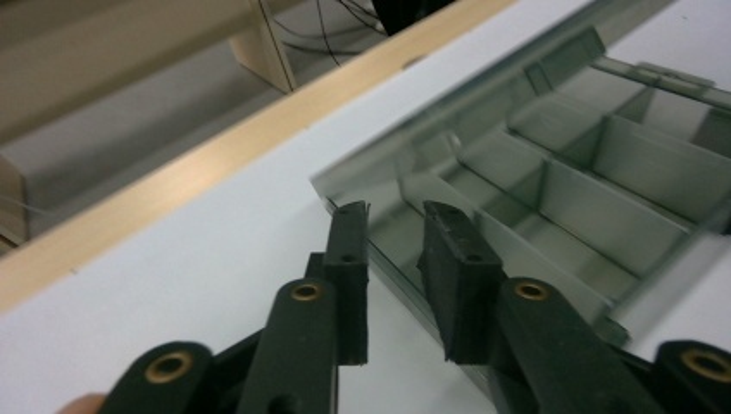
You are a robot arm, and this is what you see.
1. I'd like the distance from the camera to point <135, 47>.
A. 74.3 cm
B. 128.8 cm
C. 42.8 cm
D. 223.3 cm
B. 128.8 cm
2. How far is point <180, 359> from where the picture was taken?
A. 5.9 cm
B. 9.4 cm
A. 5.9 cm
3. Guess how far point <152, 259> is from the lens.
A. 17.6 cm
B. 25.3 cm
B. 25.3 cm
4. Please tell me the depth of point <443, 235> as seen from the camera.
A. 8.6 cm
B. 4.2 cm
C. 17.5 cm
A. 8.6 cm
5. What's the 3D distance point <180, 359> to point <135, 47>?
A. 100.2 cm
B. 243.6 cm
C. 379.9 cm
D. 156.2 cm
D. 156.2 cm
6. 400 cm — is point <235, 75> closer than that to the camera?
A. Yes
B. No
A. Yes
